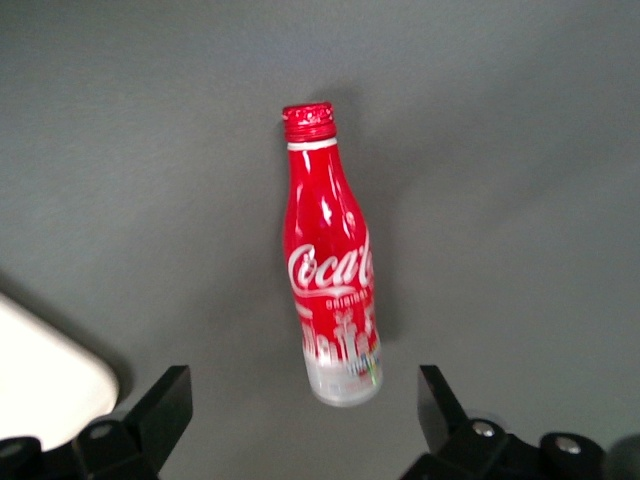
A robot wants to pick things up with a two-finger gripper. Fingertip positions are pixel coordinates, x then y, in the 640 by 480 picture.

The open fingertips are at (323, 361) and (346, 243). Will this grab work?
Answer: No

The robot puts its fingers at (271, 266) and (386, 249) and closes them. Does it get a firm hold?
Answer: Yes

